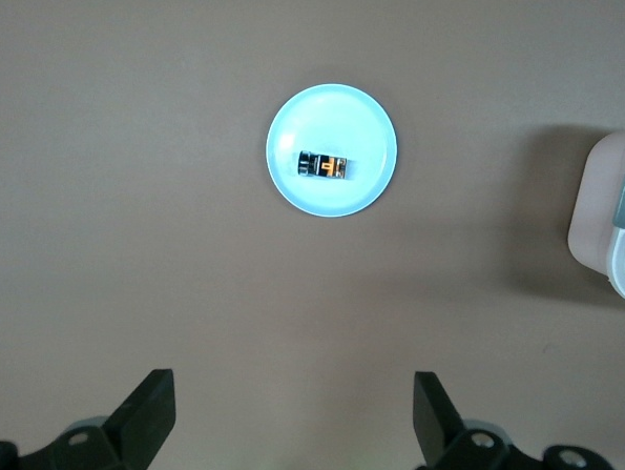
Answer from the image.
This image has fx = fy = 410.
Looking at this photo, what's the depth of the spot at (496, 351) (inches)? about 24.9 in
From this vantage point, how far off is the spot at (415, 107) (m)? about 0.582 m
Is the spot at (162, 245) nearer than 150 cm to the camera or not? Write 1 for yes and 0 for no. 1
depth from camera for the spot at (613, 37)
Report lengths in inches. about 21.9 in
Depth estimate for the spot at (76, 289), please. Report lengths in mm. about 644 mm
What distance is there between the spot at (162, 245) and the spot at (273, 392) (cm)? about 29.4 cm
